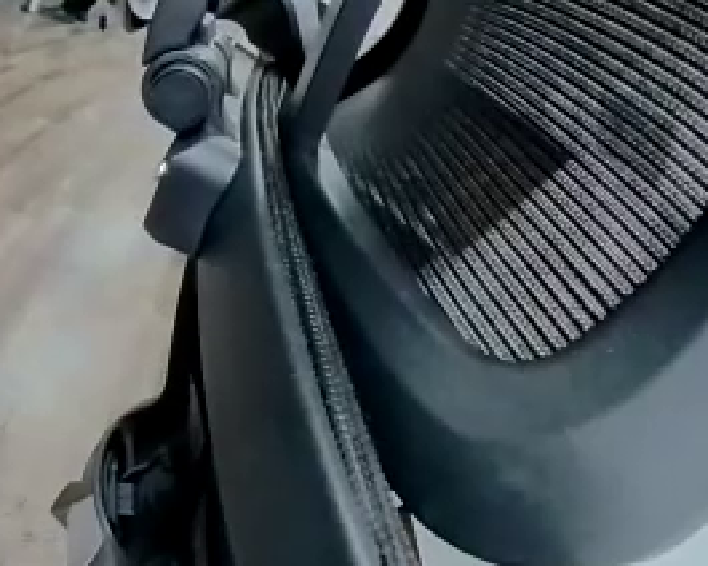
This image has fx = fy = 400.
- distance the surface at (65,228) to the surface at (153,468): 1.51 meters
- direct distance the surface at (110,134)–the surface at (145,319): 1.34 meters
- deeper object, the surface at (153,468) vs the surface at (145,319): the surface at (145,319)
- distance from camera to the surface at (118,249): 1.58 meters
